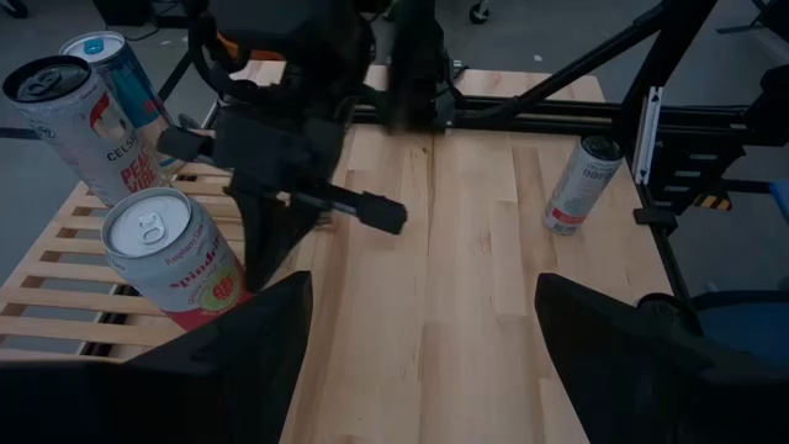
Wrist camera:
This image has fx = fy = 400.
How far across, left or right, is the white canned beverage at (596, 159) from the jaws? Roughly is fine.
Best guess: 22 centimeters to the right.
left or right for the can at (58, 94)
It's left for the can at (58, 94).
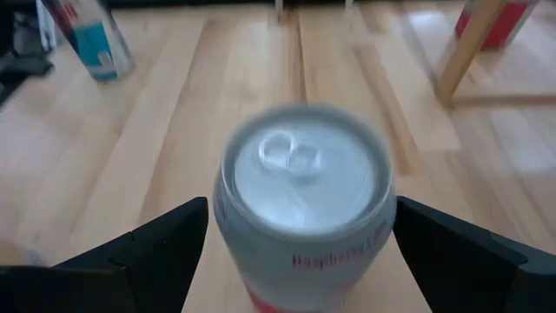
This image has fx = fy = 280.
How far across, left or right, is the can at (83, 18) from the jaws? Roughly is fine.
Best guess: 20 centimeters to the left.
